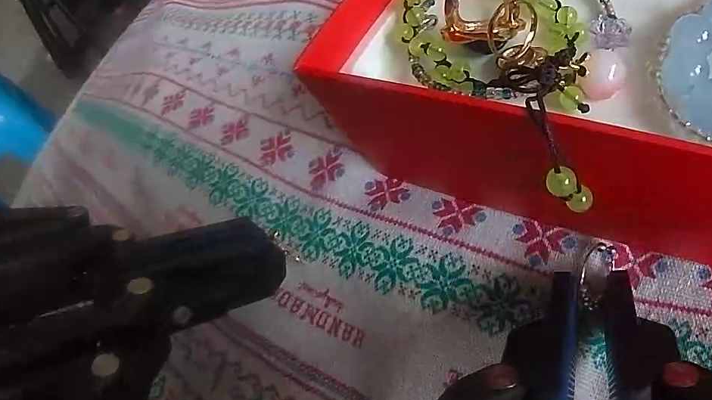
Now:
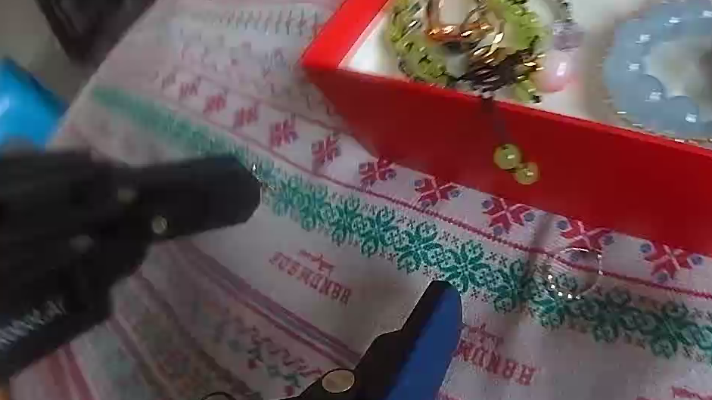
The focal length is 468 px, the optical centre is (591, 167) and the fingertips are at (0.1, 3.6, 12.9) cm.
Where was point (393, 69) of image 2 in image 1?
[405, 73]
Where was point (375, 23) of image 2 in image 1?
[381, 22]
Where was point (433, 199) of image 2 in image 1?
[456, 224]
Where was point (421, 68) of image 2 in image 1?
[439, 72]
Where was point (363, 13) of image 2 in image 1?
[366, 11]
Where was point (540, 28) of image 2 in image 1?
[579, 25]
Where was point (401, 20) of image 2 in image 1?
[413, 17]
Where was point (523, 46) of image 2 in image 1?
[562, 46]
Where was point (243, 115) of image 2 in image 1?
[232, 129]
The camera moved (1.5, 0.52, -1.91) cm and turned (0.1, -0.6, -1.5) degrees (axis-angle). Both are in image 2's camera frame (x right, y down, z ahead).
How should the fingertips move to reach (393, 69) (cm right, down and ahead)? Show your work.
Same point in image 1: (405, 73)
Lens distortion: too large to triangulate
Depth ≈ 14.1 cm
Right of the camera ≈ -6.5 cm
Down from the camera ≈ -3.2 cm
Offset = (right, down, depth) - fingertips = (-6.5, -3.2, 14.1) - (0.1, 3.6, 12.9) = (-6.6, -6.8, 1.2) cm
Between the fingers? no
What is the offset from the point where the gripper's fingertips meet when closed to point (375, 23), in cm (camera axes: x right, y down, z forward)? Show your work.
Same point in image 1: (381, 22)
Lens distortion: too large to triangulate
Depth ≈ 14.7 cm
Right of the camera ≈ -7.6 cm
Down from the camera ≈ -5.1 cm
Offset = (right, down, depth) - fingertips = (-7.6, -5.1, 14.7) - (0.1, 3.6, 12.9) = (-7.7, -8.7, 1.8) cm
Between the fingers? no
